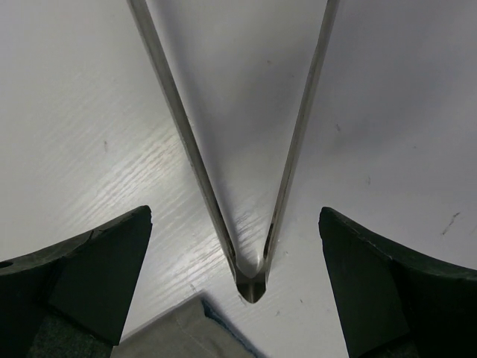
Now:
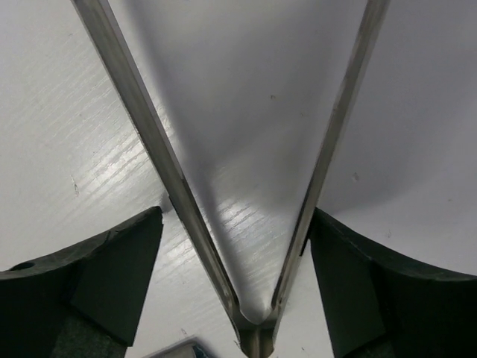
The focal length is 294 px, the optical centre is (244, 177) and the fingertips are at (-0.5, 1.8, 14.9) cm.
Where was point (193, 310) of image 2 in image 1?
[202, 264]
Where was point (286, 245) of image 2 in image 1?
[274, 199]
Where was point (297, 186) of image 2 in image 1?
[285, 143]
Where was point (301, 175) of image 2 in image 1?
[288, 132]
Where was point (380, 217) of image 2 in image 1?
[359, 165]
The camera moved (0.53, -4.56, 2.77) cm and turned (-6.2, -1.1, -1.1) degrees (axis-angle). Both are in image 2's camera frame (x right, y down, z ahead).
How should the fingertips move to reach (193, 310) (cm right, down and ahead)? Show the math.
Match in image 1: (202, 264)
Lens distortion: small
Without the rotation = (202, 264) rotated by (6.2, 1.1, 1.1) degrees = (207, 229)
Disparity in y = 229 - 310 = -81 px
Pixels from centre = 229 - 177 = 52 px
Depth = (focal length * move down - pixels from centre * move ahead) / disparity = (294 * (-4.56) - 52 * 2.77) / (-81) = (-1340.64 - 144.04) / (-81) = -1484.68 / (-81) = 18.3 cm
Right of the camera = (x - centre x) * depth / focal length = (193 - 244) * 18.3 / 294 = -3.2 cm
Down from the camera = (y - centre y) * depth / focal length = (310 - 177) * 18.3 / 294 = 8.3 cm
Offset = (right, down, depth) - fingertips = (-3.2, 8.3, 18.3) - (-0.5, 1.8, 14.9) = (-2.7, 6.5, 3.4) cm
Between the fingers? no
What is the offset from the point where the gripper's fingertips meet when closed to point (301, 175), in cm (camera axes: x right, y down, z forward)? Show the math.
Match in image 1: (288, 132)
Lens distortion: small
Without the rotation = (288, 132) rotated by (6.2, 1.1, 1.1) degrees = (296, 100)
Disparity in y = 100 - 175 = -75 px
Pixels from centre = 100 - 177 = -77 px
Depth = (focal length * move down - pixels from centre * move ahead) / disparity = (294 * (-4.56) - (-77) * 2.77) / (-75) = (-1340.64 - (-213.29)) / (-75) = -1127.35 / (-75) = 15.0 cm
Right of the camera = (x - centre x) * depth / focal length = (301 - 244) * 15.0 / 294 = 2.9 cm
Down from the camera = (y - centre y) * depth / focal length = (175 - 177) * 15.0 / 294 = -0.1 cm
Offset = (right, down, depth) - fingertips = (2.9, -0.1, 15.0) - (-0.5, 1.8, 14.9) = (3.4, -1.9, 0.1) cm
Between the fingers? no
